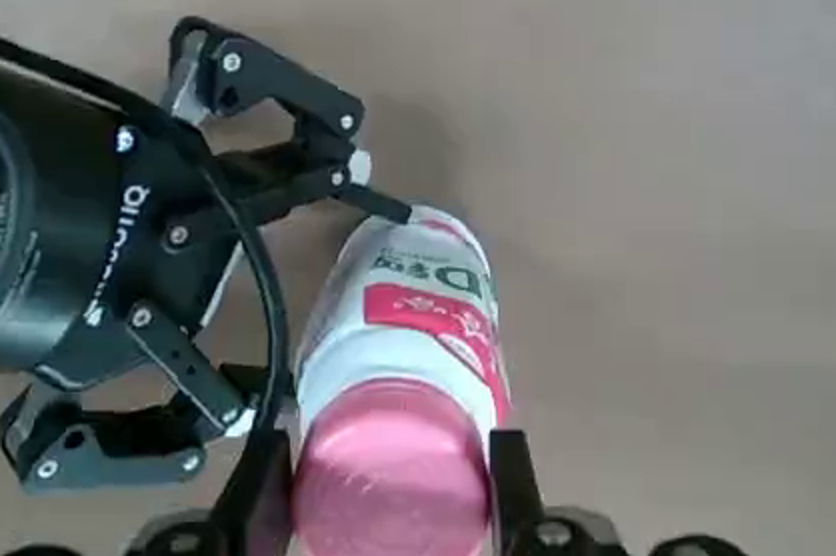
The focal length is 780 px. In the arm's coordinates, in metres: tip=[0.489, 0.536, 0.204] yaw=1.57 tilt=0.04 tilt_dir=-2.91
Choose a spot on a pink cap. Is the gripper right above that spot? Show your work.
Pink cap: pixel (389, 487)
Going straight down, the gripper lands at: (394, 460)
Gap right in the picture: about -0.001 m
Gap up in the picture: about -0.003 m
Picture right, in the arm's axes = (cos(yaw), sin(yaw)) = (cos(1.57), sin(1.57)) = (0.001, 1.000)
Picture up, in the arm's axes = (-sin(yaw), cos(yaw)) = (-1.000, 0.001)
Move = gap right * picture right + gap up * picture up = -0.001 * (0.001, 1.000) + (-0.003) * (-1.000, 0.001) = (0.003, -0.001) m
Target = tip + move = (0.489, 0.536) + (0.003, -0.001) = (0.492, 0.535) m
Length of the move = sqrt(0.003^2 + (-0.001)^2) = 0.003 m
Lined up (within 0.02 m)? 0.003 < 0.02, so yes
